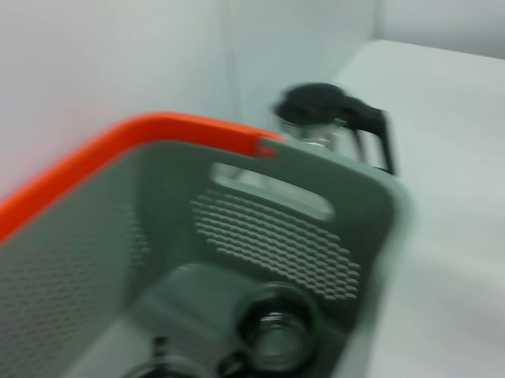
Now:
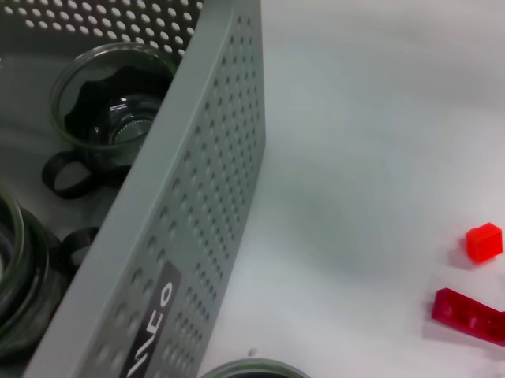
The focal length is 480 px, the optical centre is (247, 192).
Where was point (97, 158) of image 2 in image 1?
[256, 361]
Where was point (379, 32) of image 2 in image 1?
[466, 294]
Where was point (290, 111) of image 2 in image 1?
[392, 345]
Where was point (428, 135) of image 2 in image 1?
out of view
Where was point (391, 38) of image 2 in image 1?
[475, 301]
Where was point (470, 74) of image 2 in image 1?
out of view
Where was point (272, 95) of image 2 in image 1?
[379, 329]
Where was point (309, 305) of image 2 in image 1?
out of view
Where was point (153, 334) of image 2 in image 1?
out of view
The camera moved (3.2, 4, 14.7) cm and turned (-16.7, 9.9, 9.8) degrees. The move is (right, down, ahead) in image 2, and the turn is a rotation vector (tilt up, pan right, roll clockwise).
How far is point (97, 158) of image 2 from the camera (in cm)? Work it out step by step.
Same point in image 1: (256, 361)
Lens distortion: small
Corrected for the turn = (256, 361) rotated by (16.7, -9.9, -9.8) degrees = (190, 219)
Shift in x = 190 - 97 = 93 px
Pixels from centre = 190 - 247 = -57 px
Depth = (focal length * move right - pixels from centre * move ahead) / shift = (480 * 3.2 - (-57) * 14.7) / 93 = (1536 - (-837.9)) / 93 = 2373.9 / 93 = 25.5 cm
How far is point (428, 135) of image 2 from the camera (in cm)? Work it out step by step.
Same point in image 1: out of view, so can't triangulate
Depth ≈ 29.8 cm
